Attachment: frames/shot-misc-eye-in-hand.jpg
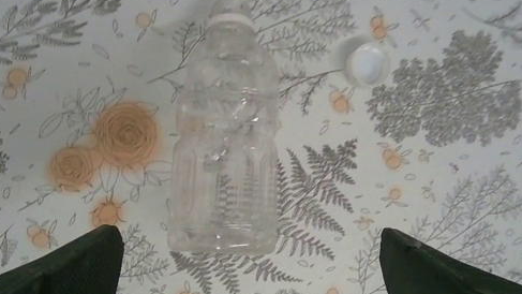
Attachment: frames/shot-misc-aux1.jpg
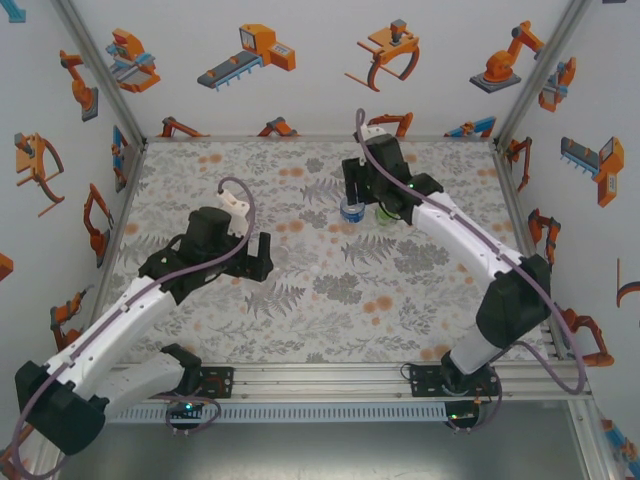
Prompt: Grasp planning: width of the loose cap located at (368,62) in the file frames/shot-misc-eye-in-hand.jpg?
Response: Something like 34 mm.

